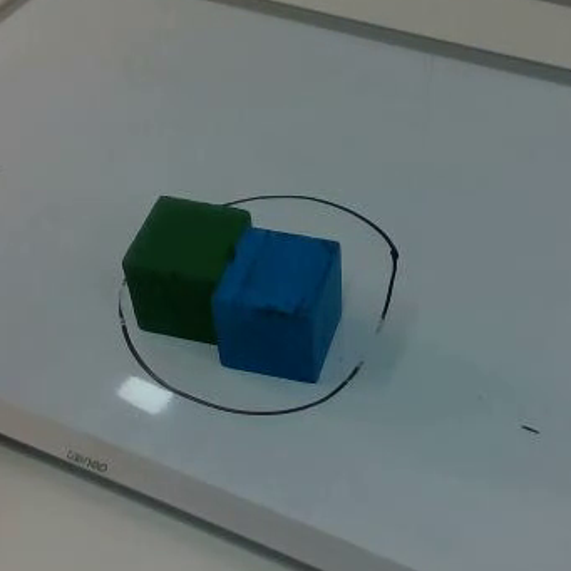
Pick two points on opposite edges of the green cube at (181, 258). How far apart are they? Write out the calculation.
True size ≈ 6.7 cm
Edges: (159, 332), (198, 203)
Apparent size = √((198 − 159)² + (332 − 203)²) = 135 px
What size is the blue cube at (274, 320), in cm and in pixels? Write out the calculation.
True size ≈ 6.7 cm
Edges: (265, 374), (289, 234)
Apparent size = √((289 − 265)² + (374 − 234)²) = 142 px
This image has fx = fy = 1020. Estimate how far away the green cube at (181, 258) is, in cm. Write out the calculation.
Depth = focal length × true size ÷ apparent size = 1020 × 6.7 ÷ 135 = 50.6 cm
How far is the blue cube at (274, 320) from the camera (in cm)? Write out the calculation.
Depth = focal length × true size ÷ apparent size = 1020 × 6.7 ÷ 142 = 48.1 cm
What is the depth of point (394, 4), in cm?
71.8
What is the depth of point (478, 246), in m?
0.545
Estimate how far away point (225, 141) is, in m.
0.616
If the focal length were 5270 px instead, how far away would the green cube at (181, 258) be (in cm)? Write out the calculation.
Depth = focal length × true size ÷ apparent size = 5270 × 6.7 ÷ 135 = 261.5 cm
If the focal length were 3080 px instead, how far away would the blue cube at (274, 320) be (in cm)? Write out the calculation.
Depth = focal length × true size ÷ apparent size = 3080 × 6.7 ÷ 142 = 145.3 cm
